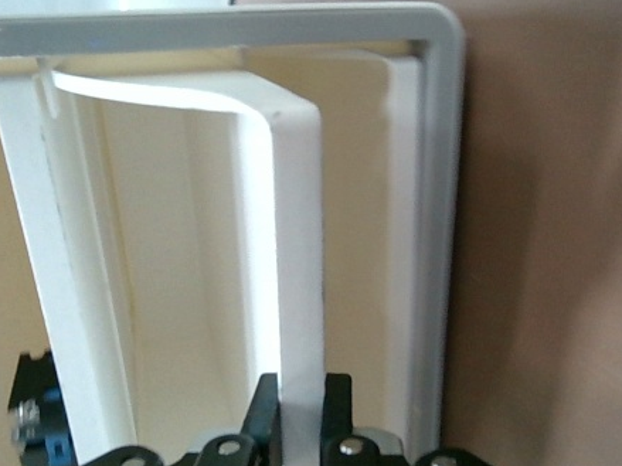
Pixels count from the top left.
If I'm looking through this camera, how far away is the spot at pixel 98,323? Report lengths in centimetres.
The depth is 20.7 centimetres.
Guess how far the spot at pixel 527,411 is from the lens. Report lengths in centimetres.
Depth: 20.3 centimetres.
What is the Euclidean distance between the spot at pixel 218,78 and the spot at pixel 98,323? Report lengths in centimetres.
About 10.3 centimetres, straight-line.
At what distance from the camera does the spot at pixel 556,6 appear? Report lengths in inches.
6.5 inches, roughly.
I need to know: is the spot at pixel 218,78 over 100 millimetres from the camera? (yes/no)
Yes.
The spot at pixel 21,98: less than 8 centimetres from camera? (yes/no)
No.
